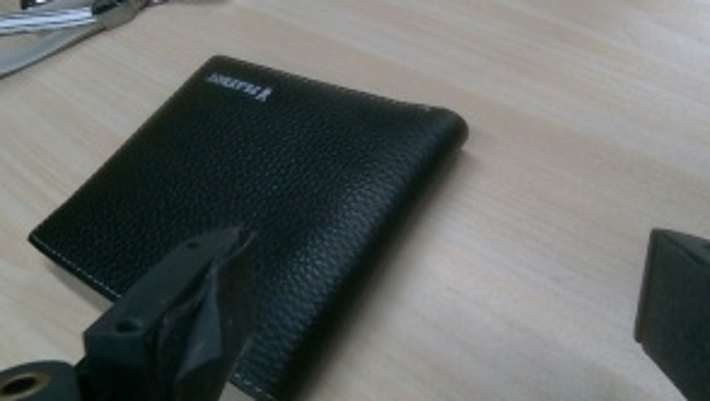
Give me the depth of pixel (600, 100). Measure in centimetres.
approx. 16.8 cm
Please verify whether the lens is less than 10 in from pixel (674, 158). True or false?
true
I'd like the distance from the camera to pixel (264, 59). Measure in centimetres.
approx. 22.2 cm
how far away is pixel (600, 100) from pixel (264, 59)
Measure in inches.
approx. 5.2 in
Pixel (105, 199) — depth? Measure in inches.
approx. 7.3 in
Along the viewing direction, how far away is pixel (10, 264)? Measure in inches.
approx. 7.9 in
